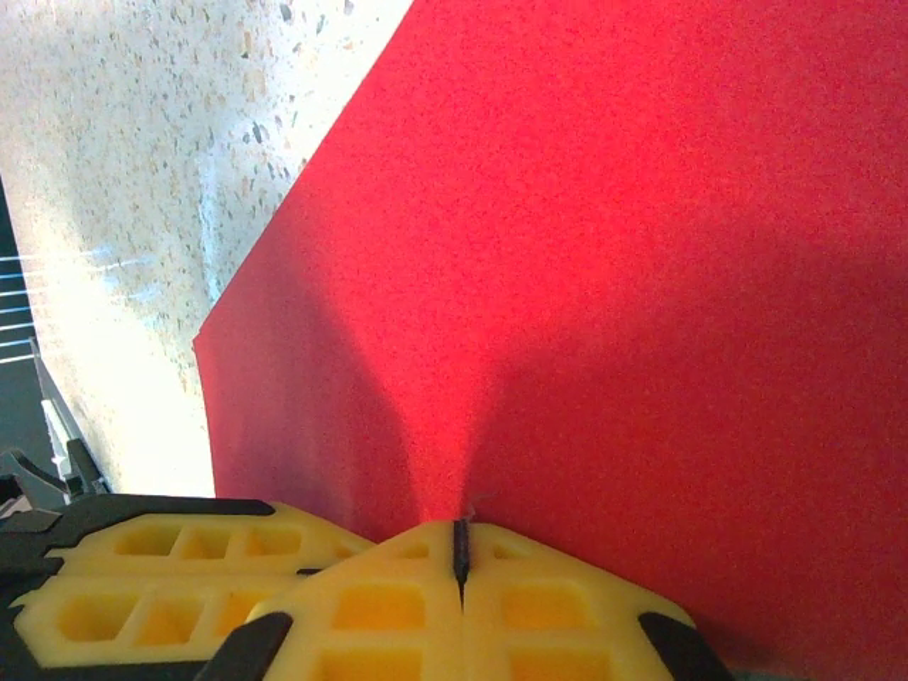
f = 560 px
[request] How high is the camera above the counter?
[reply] About 2.3 in
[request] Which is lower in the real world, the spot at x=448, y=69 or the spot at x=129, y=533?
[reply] The spot at x=448, y=69
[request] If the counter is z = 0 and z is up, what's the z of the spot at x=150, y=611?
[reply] About 1.8 in
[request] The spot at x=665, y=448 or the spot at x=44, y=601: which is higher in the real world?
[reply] The spot at x=44, y=601
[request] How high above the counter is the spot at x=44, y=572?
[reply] About 2.2 in
